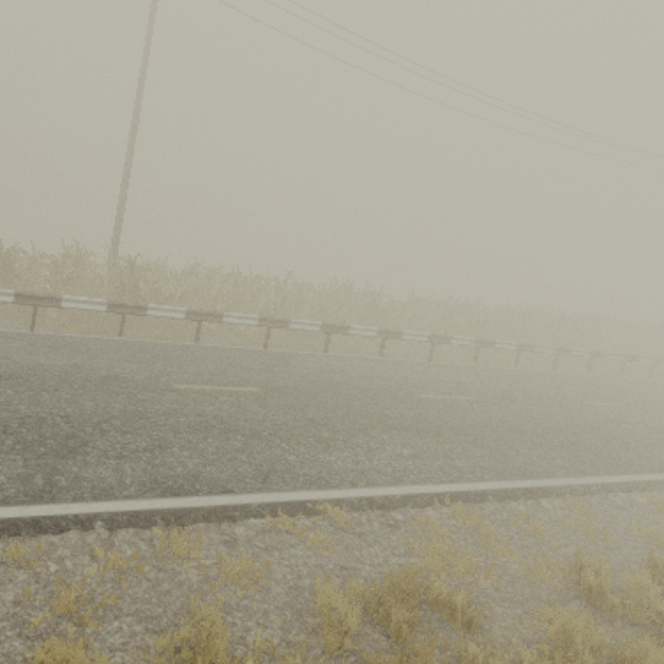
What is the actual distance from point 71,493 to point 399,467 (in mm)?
4968

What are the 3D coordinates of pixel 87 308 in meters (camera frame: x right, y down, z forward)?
(-5.69, -0.54, 12.49)

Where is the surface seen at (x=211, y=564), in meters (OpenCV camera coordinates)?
(-1.28, 2.35, 6.00)

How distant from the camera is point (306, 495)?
766cm

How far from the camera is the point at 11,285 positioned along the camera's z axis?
15.3 metres

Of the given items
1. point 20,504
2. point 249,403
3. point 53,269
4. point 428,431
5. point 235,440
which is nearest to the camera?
point 20,504

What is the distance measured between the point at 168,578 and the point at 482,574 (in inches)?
145

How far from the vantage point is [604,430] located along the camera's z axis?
47.2ft

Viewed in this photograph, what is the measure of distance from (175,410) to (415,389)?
6649 millimetres

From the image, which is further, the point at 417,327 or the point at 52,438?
the point at 417,327

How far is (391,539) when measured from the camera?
7.47m

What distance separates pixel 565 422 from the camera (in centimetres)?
1414

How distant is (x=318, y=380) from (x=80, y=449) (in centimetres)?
642

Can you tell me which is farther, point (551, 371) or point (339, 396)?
point (551, 371)

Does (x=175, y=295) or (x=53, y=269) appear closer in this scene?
(x=53, y=269)

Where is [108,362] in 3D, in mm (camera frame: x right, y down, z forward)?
(-4347, 598, 10601)

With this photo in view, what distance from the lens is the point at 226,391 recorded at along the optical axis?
10574mm

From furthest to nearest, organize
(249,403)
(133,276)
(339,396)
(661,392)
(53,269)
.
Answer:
(661,392) → (133,276) → (53,269) → (339,396) → (249,403)

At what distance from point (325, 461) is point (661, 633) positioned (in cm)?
415

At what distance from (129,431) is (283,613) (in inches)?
139

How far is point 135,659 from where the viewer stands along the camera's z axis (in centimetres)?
460

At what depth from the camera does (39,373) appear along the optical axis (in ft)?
30.0
